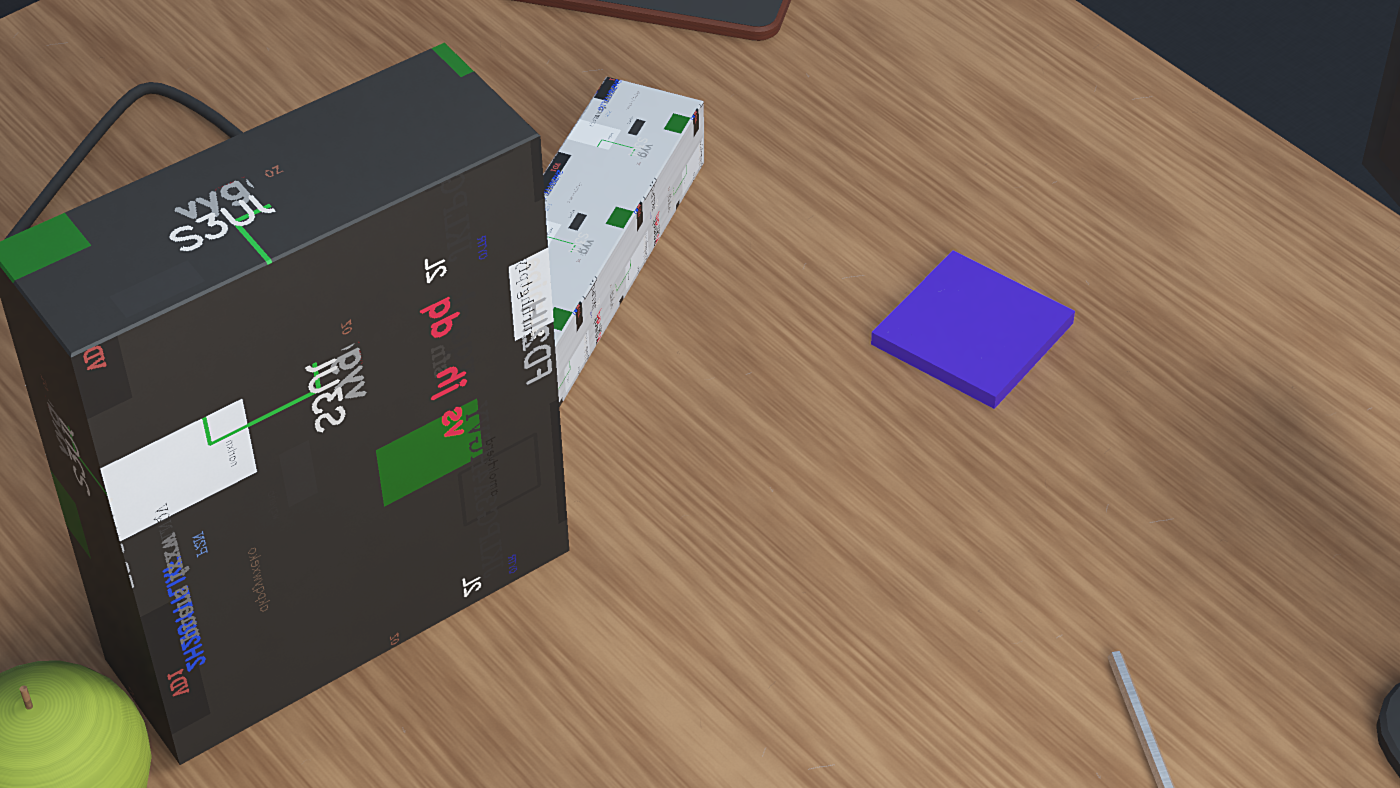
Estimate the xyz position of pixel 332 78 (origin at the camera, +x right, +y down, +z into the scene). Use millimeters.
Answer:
(-168, -144, 1191)

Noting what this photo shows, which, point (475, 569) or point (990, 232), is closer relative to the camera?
point (475, 569)

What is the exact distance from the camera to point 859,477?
102.4 centimetres

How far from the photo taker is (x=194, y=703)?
91.6cm

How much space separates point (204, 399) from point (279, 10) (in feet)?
1.45

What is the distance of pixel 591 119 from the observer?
3.655ft

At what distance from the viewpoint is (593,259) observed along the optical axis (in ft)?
3.46

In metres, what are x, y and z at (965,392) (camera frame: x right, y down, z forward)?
(0.107, -0.001, 1.053)

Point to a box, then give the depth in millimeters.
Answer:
[299,392], 849 millimeters

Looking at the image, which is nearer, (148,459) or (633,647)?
(148,459)

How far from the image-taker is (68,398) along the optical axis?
2.648ft

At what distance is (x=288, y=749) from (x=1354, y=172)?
1.45 m

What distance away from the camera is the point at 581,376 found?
106.2cm

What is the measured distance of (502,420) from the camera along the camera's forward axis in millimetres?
923

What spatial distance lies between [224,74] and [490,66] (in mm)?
122

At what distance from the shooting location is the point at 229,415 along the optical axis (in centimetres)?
83.5

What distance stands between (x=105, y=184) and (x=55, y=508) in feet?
0.61

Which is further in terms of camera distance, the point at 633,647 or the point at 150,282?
the point at 633,647
